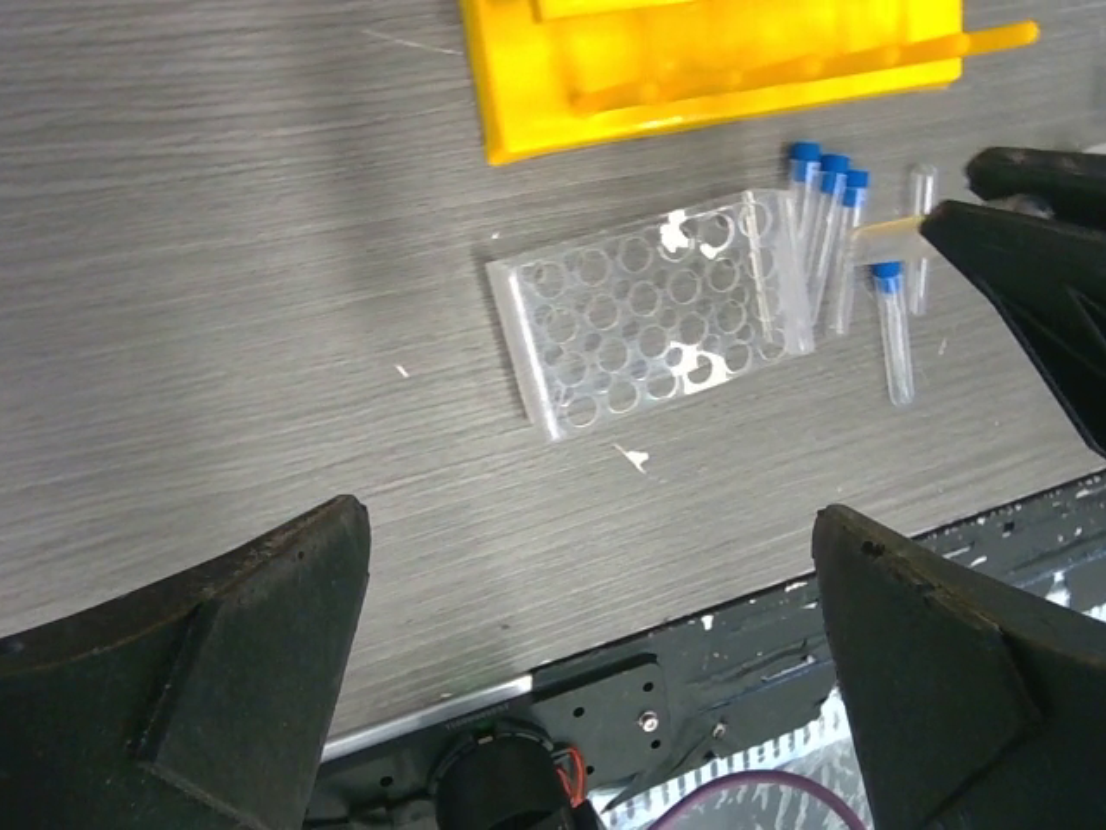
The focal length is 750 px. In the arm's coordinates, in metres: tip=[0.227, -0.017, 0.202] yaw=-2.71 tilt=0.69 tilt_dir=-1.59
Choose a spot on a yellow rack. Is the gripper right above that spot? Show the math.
Yellow rack: pixel (598, 70)
Going straight down, the gripper lands at: (445, 351)
Gap right in the picture ≈ 0.064 m
Gap up in the picture ≈ 0.113 m
Picture right, in the arm's axes = (cos(yaw), sin(yaw)) = (cos(-2.71), sin(-2.71)) = (-0.908, -0.418)
Picture up, in the arm's axes = (-sin(yaw), cos(yaw)) = (0.418, -0.908)
Move = gap right × picture right + gap up × picture up = 0.064 × (-0.908, -0.418) + 0.113 × (0.418, -0.908) = (-0.011, -0.129) m
Target = tip + move = (0.227, -0.017) + (-0.011, -0.129) = (0.216, -0.146) m
Distance to move = √((-0.011)² + (-0.129)²) = 0.129 m
Lined up (within 0.02 m)? 0.129 ≥ 0.02, so no
